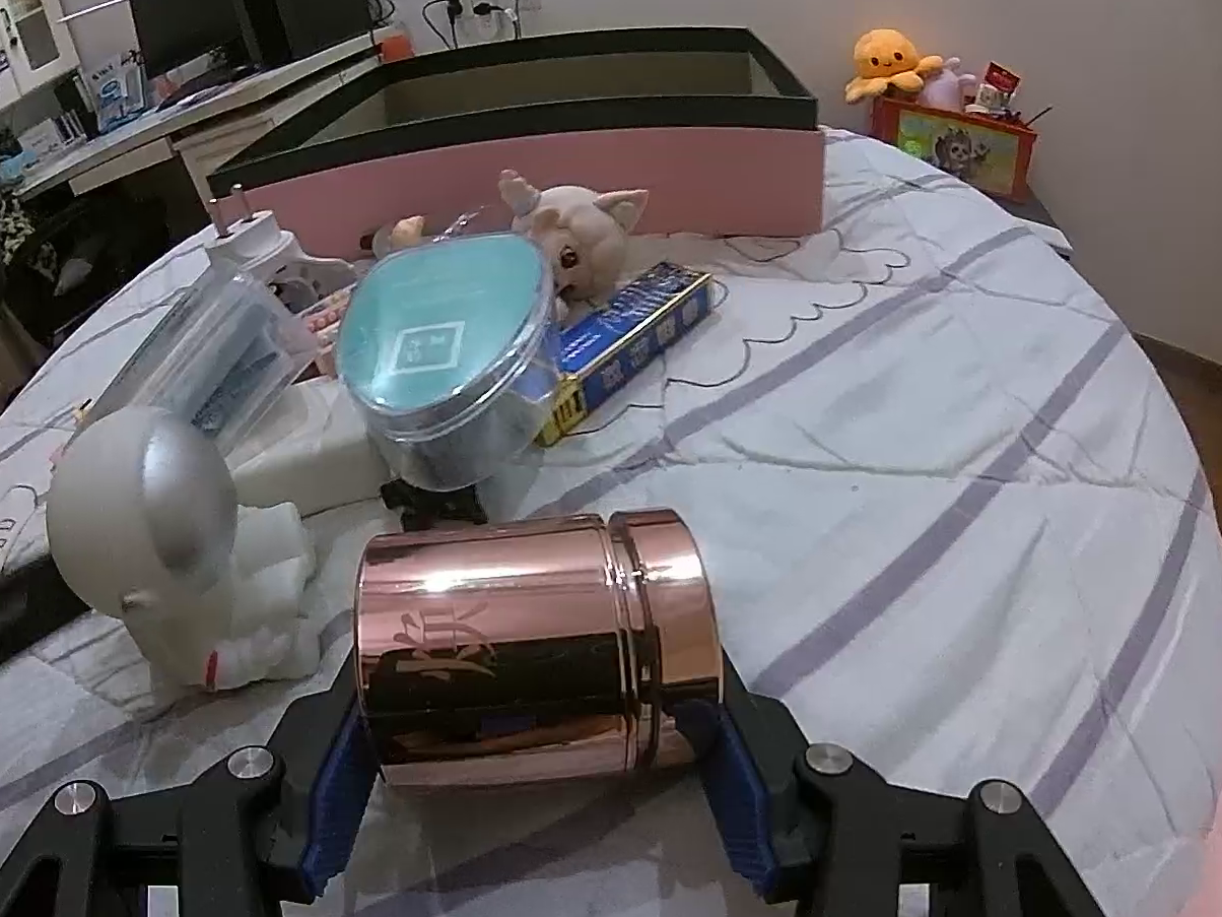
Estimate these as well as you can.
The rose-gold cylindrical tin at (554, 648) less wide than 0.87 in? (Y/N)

N

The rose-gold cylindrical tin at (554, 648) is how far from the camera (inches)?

About 3.4 in

